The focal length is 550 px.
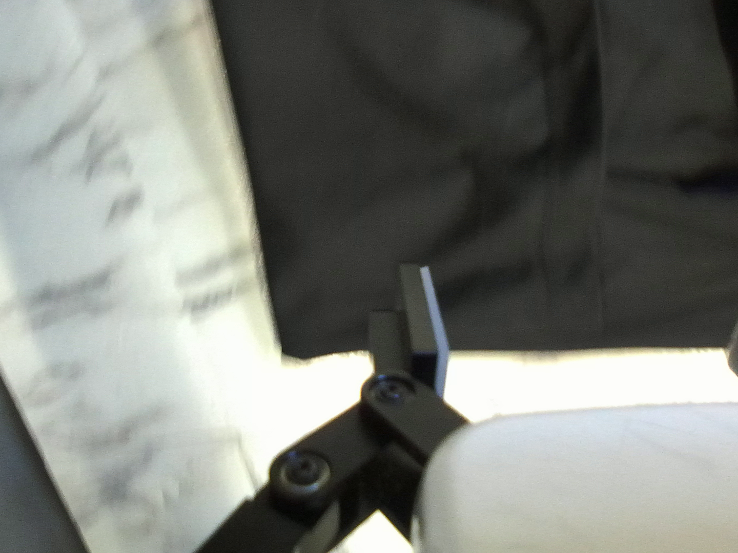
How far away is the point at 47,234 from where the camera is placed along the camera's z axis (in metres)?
0.34

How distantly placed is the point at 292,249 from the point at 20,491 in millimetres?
299

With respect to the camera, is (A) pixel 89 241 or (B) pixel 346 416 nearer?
(B) pixel 346 416

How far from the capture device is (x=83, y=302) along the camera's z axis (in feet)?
1.17

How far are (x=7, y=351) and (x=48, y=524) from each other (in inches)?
5.92

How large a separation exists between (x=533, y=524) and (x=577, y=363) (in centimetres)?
28.6

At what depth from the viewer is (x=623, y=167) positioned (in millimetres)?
286

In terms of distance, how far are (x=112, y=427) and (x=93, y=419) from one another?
0.01 meters

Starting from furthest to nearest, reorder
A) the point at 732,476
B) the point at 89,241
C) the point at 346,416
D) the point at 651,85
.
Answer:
the point at 89,241
the point at 651,85
the point at 346,416
the point at 732,476

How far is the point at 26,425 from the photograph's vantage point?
1.311 ft

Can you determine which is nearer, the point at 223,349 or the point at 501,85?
the point at 501,85

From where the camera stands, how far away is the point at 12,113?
1.045 ft

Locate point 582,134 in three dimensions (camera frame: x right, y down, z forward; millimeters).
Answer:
(107, -71, 284)

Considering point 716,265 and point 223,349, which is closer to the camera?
point 716,265

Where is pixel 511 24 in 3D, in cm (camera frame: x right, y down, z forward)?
(6.8, -12.1, 27.1)

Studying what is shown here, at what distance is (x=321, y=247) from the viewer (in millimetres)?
316

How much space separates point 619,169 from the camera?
287 mm

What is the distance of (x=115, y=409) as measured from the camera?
0.38 meters

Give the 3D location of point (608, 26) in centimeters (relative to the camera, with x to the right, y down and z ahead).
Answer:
(11.2, -11.7, 26.6)

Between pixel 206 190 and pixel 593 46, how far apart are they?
216mm

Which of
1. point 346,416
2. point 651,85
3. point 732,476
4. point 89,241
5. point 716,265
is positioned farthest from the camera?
point 89,241

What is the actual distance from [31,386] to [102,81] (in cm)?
22.3

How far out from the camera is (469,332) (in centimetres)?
32.6
